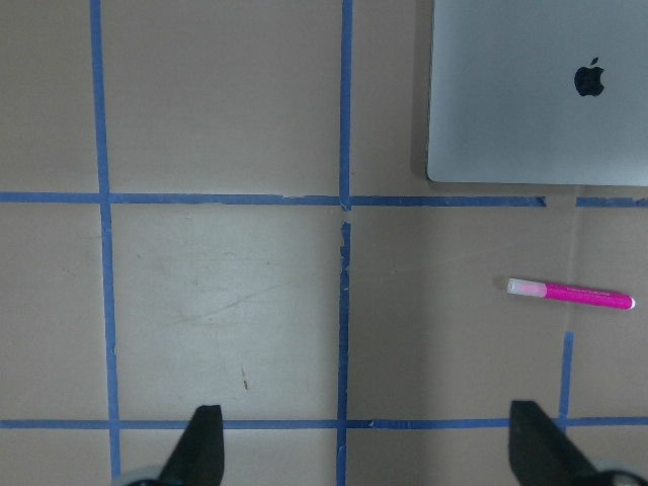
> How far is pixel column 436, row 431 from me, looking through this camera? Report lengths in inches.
20 inches
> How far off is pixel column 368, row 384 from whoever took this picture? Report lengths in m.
0.50 metres
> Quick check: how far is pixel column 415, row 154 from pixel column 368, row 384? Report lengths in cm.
25 centimetres
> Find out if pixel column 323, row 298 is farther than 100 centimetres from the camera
No
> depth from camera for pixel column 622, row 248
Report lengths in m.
0.49 metres
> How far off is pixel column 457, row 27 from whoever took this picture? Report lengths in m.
0.45 metres
